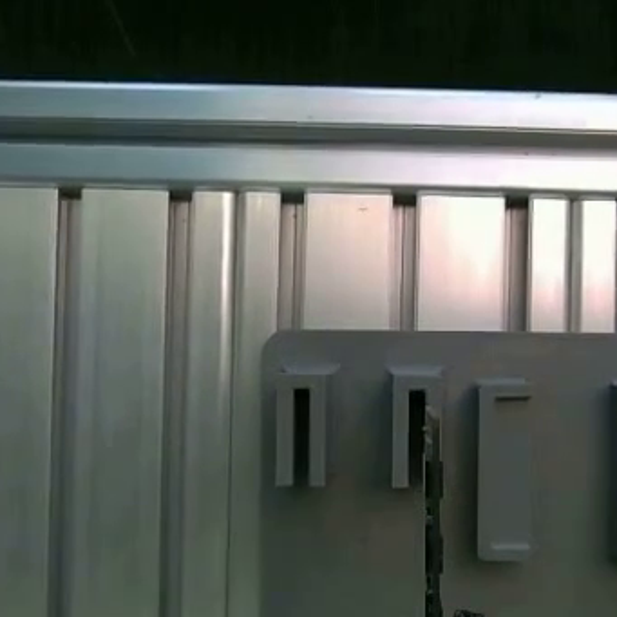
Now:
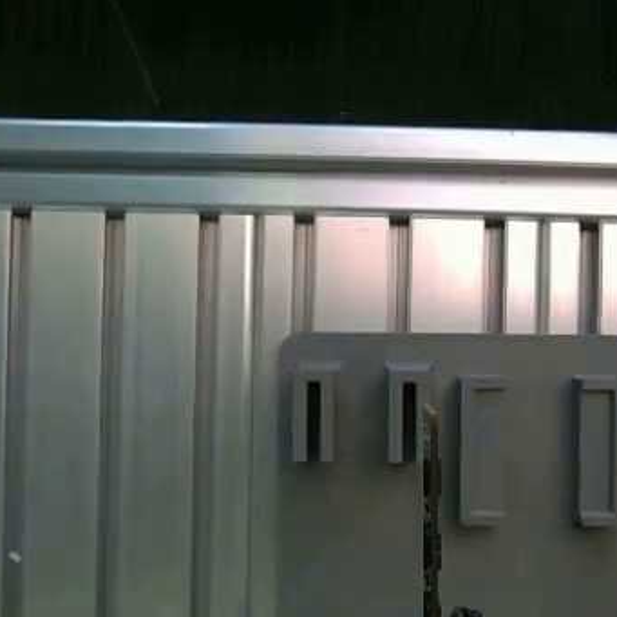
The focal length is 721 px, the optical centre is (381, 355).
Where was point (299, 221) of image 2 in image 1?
[287, 200]
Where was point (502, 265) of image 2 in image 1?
[525, 251]
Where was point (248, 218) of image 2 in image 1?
[227, 195]
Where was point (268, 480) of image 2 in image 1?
[250, 505]
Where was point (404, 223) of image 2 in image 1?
[410, 202]
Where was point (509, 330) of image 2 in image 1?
[534, 327]
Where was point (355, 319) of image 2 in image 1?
[352, 314]
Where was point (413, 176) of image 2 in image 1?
[421, 146]
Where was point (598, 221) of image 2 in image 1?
out of view
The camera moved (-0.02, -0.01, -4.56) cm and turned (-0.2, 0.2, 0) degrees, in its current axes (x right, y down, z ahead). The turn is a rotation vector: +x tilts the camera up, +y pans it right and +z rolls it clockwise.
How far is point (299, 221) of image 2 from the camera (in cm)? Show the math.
Match in image 1: (287, 200)
Lens distortion: small
Without the rotation = (287, 200) rotated by (0.2, -0.2, 0) degrees = (284, 197)
Disparity in y = 197 - 221 = -24 px
Pixels from centre = 197 - 355 = -158 px
Depth = (focal length · move down - pixels from centre · move ahead) / disparity = (721 · (-0.01) - (-158) · (-4.56)) / (-24) = (-7.21 - 720.48) / (-24) = -727.69 / (-24) = 30.3 cm
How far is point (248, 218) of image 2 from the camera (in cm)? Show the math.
Match in image 1: (227, 195)
Lens distortion: small
Without the rotation = (227, 195) rotated by (0.2, -0.2, 0) degrees = (224, 192)
Disparity in y = 192 - 218 = -26 px
Pixels from centre = 192 - 355 = -163 px
Depth = (focal length · move down - pixels from centre · move ahead) / disparity = (721 · (-0.01) - (-163) · (-4.56)) / (-26) = (-7.21 - 743.28) / (-26) = -750.49 / (-26) = 28.9 cm
